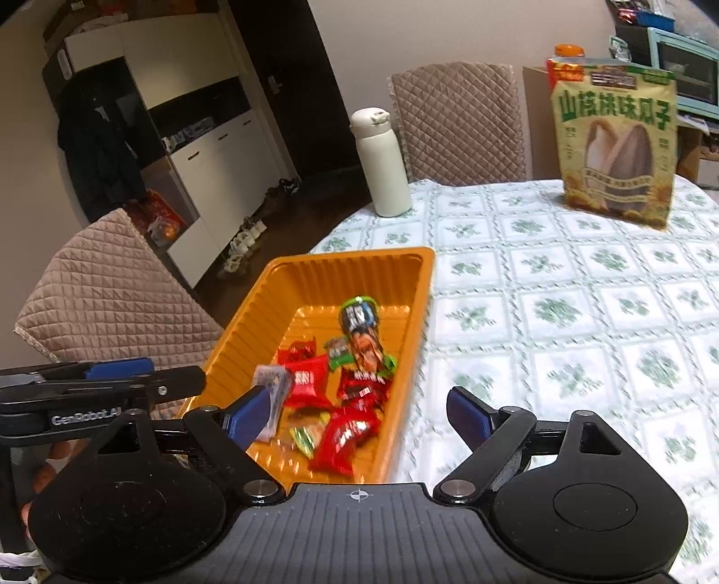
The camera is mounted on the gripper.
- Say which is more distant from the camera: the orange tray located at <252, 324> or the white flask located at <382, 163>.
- The white flask, I'd say.
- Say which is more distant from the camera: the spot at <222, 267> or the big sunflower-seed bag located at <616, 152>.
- The spot at <222, 267>, I'd say.
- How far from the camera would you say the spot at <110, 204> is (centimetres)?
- It's 154.6 centimetres away.
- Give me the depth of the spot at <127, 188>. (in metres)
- Maybe 1.604 metres.
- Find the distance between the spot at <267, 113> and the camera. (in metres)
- Close to 2.627 metres.
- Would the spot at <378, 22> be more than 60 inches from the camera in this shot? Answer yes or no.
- No
